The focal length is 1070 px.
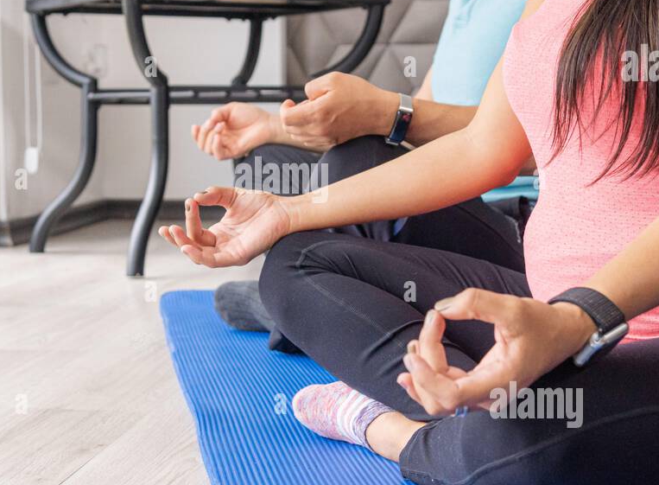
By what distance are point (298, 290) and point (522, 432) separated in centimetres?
44

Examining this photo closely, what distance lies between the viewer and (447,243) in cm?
154

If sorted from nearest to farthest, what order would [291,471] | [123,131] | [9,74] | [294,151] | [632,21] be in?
[632,21] < [291,471] < [294,151] < [9,74] < [123,131]

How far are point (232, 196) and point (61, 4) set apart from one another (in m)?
1.75

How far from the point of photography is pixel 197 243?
1221 millimetres

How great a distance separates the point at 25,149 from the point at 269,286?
2232mm

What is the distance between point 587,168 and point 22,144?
2615 millimetres

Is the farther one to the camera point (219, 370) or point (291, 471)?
point (219, 370)

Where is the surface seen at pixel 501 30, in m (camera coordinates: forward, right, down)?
(1.74, 0.28, -0.34)

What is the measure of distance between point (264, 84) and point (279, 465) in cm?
268

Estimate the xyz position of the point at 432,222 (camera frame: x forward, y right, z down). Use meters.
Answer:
(1.51, 0.14, -0.03)

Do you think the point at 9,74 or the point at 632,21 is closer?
the point at 632,21

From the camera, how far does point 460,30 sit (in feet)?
6.04

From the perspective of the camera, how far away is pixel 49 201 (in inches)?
140

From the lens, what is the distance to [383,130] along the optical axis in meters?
1.49

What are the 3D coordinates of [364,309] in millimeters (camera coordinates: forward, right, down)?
(1255, 41, 78)

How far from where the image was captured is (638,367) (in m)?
0.94

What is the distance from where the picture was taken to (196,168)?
394 centimetres

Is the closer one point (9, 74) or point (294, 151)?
point (294, 151)

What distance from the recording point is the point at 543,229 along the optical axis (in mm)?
1125

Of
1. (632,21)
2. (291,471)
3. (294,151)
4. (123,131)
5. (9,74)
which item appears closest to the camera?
(632,21)

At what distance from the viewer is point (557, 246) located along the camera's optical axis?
3.59 feet

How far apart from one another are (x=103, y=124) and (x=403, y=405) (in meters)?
2.90
